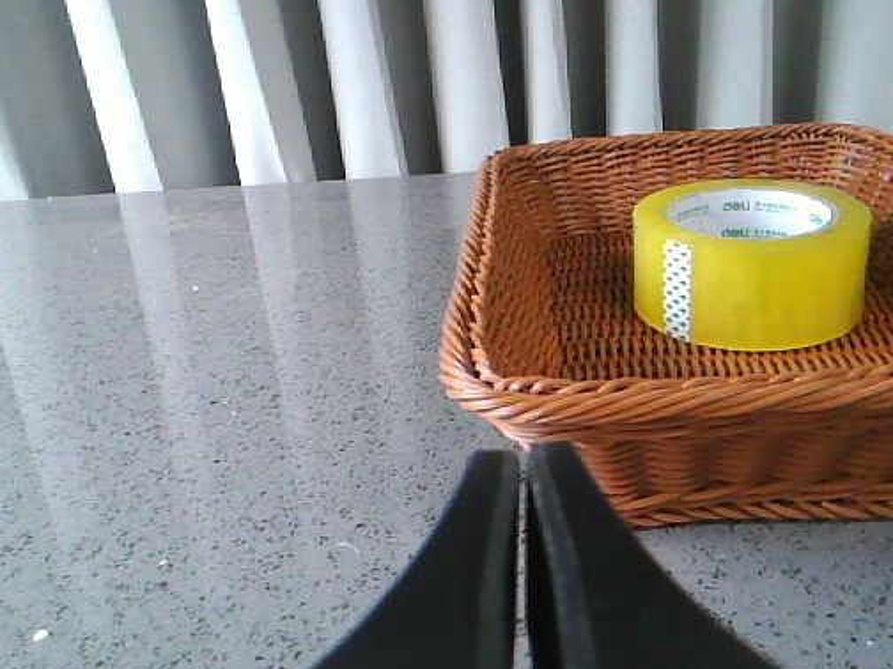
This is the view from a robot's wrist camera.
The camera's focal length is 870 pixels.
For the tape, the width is 4.2 inches.
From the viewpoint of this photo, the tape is 15.1 inches away.
